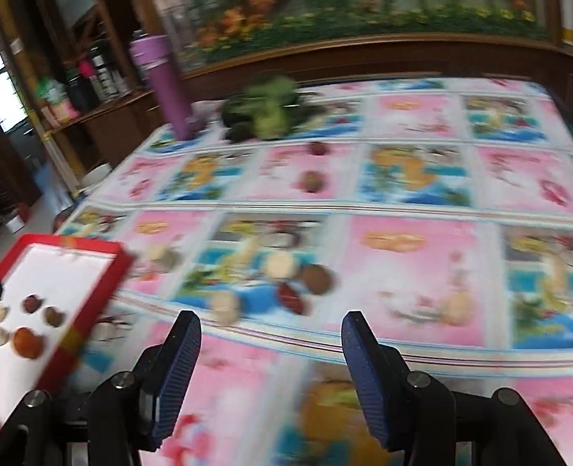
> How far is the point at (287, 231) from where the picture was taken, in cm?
30.8 cm
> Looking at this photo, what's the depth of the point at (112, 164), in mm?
1664 mm
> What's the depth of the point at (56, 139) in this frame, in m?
1.684 m
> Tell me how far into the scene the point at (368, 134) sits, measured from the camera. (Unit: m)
0.417 m
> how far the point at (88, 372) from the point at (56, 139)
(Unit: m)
2.133 m
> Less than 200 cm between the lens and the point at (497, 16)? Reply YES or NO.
YES
